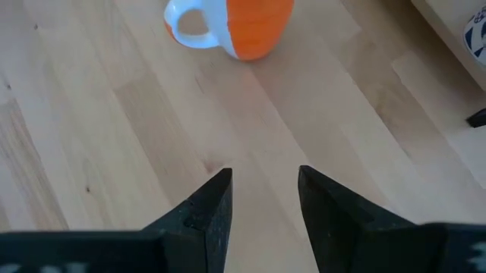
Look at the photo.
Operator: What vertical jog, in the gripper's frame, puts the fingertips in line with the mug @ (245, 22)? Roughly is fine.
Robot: 7 cm up
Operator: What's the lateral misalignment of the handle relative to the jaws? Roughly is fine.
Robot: 4 cm left
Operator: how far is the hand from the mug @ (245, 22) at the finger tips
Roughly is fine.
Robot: 14 cm
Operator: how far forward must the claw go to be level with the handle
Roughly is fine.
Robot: 15 cm
